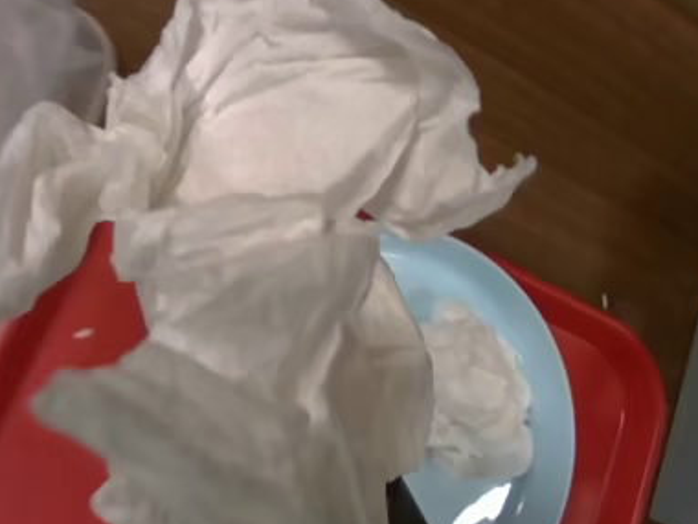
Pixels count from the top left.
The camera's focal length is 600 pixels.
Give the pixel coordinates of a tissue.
272,289
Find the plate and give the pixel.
551,399
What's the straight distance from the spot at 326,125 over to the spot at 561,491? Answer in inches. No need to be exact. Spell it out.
nine inches
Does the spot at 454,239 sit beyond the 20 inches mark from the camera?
no
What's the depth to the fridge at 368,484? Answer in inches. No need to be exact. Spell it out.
not in the image
